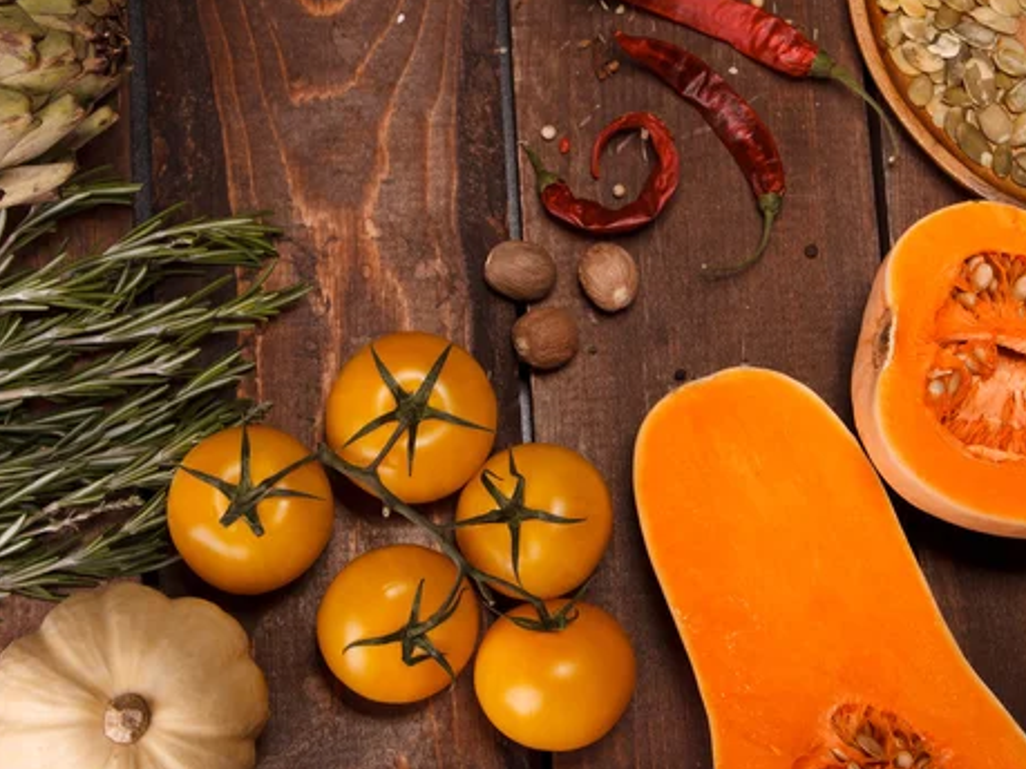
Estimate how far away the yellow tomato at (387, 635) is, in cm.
64.2
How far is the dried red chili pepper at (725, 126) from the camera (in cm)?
71.6
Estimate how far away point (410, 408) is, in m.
0.654
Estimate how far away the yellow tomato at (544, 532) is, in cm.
64.6
